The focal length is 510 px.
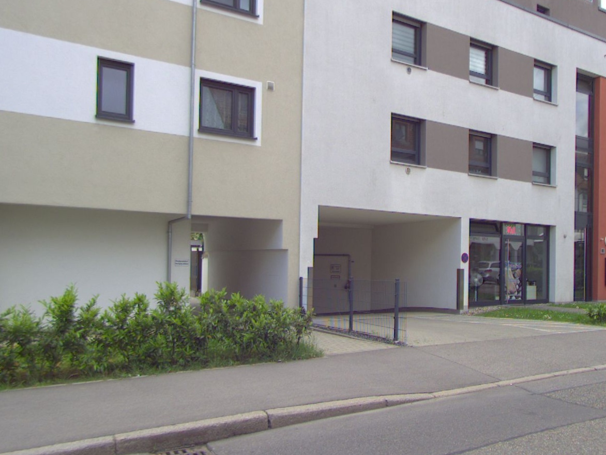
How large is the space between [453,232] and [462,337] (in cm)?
704

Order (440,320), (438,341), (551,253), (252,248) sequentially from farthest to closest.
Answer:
(551,253) → (252,248) → (440,320) → (438,341)

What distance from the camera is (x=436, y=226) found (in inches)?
645

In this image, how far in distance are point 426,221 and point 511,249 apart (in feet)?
16.6

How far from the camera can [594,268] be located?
18.9 metres

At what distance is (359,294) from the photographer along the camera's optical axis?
20196 millimetres

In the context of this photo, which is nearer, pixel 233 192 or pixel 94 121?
pixel 94 121

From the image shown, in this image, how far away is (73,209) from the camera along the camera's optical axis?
11627 millimetres

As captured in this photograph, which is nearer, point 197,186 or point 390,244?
point 197,186

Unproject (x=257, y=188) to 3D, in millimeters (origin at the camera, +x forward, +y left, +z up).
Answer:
(12405, 1094, 893)

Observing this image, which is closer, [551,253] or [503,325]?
[503,325]

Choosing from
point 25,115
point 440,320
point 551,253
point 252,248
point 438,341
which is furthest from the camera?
point 551,253

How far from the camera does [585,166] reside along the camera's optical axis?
69.1 feet

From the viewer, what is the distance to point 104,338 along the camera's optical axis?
6278 millimetres

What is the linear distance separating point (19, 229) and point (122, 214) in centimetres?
211

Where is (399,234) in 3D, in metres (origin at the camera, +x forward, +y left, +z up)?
(18.26, -3.50, -0.26)

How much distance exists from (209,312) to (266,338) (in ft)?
3.16

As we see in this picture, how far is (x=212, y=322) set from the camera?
694cm

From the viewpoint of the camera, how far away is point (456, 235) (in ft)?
50.9

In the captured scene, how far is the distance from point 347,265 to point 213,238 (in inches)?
218

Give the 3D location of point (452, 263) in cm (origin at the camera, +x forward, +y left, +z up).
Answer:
(1560, -464, -109)

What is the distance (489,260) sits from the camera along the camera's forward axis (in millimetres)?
20606

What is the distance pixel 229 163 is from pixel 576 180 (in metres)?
15.8
